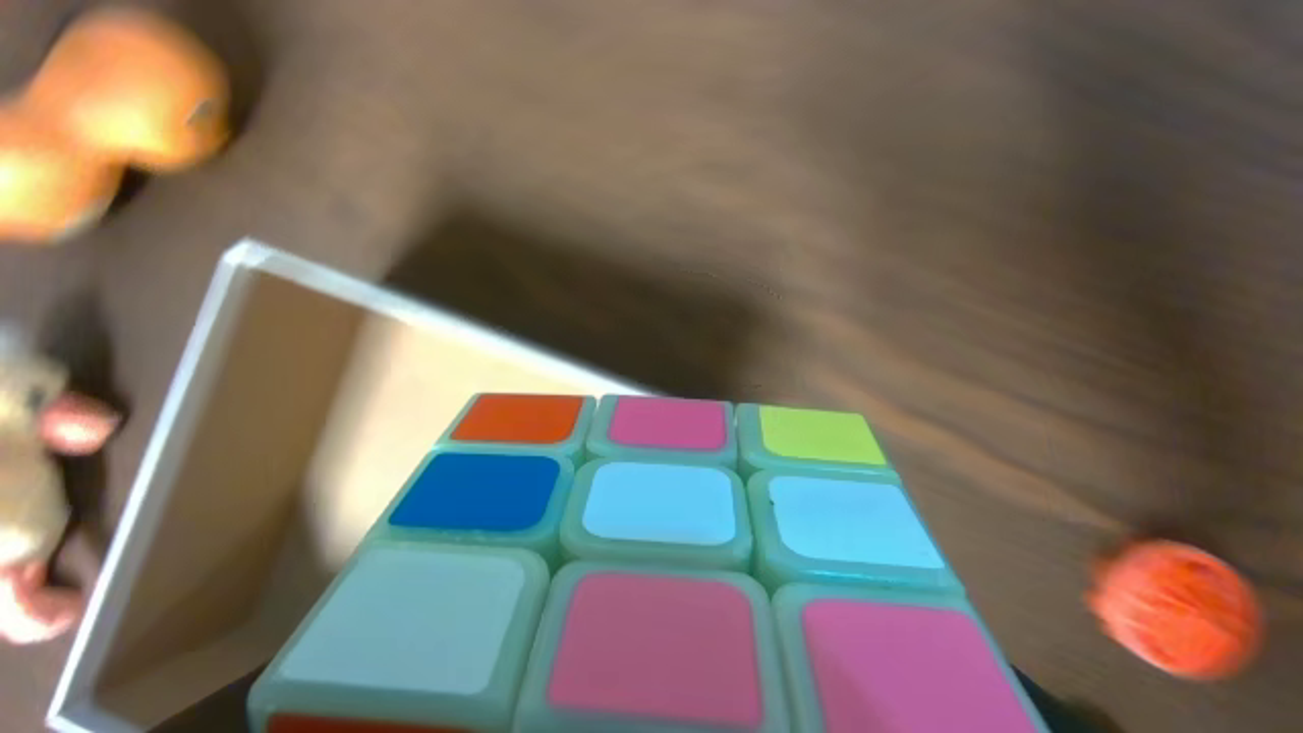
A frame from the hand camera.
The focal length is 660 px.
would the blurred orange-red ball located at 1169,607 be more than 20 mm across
yep
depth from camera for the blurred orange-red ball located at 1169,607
It's about 0.273 m away.
